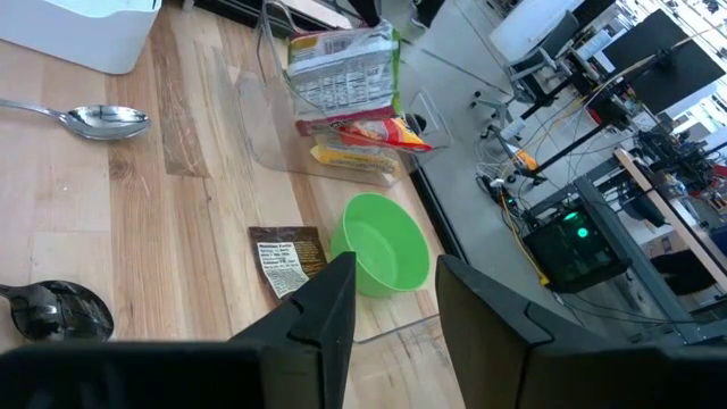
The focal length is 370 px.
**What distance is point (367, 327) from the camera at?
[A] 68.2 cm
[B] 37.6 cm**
[B]

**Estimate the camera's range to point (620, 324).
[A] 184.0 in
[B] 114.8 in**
[B]

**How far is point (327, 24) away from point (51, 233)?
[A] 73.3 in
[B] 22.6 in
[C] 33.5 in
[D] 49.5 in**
[B]

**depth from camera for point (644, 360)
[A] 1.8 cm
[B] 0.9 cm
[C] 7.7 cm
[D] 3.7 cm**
[D]

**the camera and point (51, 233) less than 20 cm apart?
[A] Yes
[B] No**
[B]

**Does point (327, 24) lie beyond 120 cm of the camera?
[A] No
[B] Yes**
[A]

